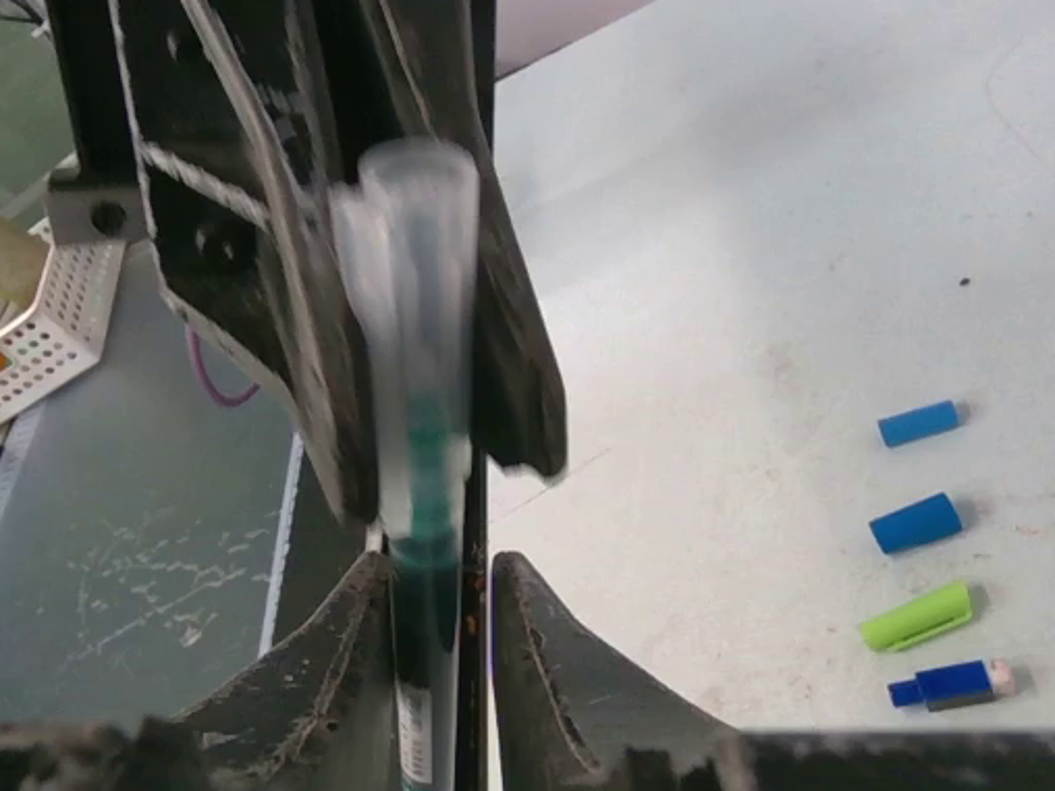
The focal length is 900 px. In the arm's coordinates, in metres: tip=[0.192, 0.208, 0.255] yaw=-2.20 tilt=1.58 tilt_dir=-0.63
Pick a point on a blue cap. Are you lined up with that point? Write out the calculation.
Blue cap: at (925, 520)
Spot straight below the gripper: (441, 565)
Offset right in the picture ≈ 0.085 m
Offset up in the picture ≈ 0.125 m
Picture right, in the arm's axes = (cos(yaw), sin(yaw)) = (cos(-2.20), sin(-2.20)) = (-0.589, -0.808)
Picture up, in the arm's axes = (-sin(yaw), cos(yaw)) = (0.808, -0.589)
Move = offset right × picture right + offset up × picture up = 0.085 × (-0.589, -0.808) + 0.125 × (0.808, -0.589) = (0.051, -0.142) m
Goal = tip + move = (0.192, 0.208) + (0.051, -0.142) = (0.243, 0.066) m
Distance to move = √(0.051² + (-0.142)²) = 0.151 m
Lined up (within 0.02 m)? 0.151 ≥ 0.02, so no
